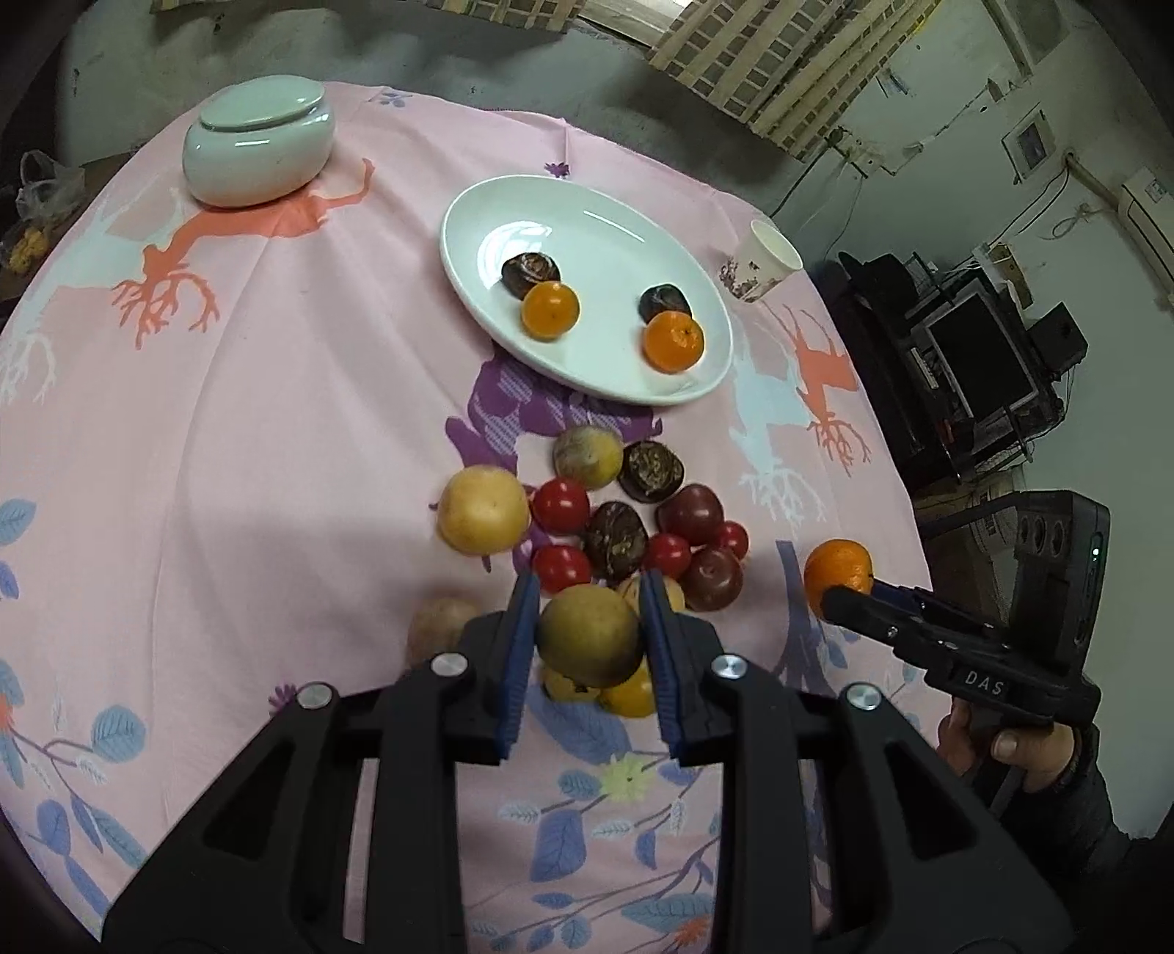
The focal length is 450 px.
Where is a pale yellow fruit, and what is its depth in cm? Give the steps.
Position in the image: (483, 508)
Opposite edges: (436, 509), (530, 513)
Span in pixels = sqrt((530 - 436)**2 + (513 - 509)**2) = 94 px
Real span ~ 4.7 cm
Distance from the camera = focal length * real span / span in pixels = 450 * 4.7 / 94 = 22.5 cm
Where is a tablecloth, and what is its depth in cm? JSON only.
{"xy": [294, 456], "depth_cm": 19.8}
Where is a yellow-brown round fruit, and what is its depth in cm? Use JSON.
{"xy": [589, 635], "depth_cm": 10.1}
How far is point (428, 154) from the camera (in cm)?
33.1
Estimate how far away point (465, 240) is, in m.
0.30
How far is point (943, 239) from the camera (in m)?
1.09
